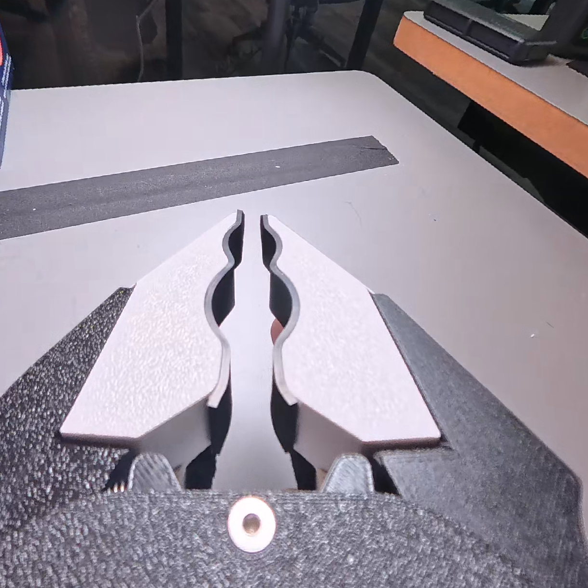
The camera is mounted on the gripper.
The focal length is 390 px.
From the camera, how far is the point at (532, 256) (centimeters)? Roughly 31 cm
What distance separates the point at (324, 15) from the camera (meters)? Roughly 2.74 m
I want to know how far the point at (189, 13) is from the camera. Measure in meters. Roughly 2.38 m
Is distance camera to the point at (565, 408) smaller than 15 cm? No
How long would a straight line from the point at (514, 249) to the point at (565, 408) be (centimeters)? Roughly 12 cm
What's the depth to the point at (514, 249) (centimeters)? Roughly 31 cm
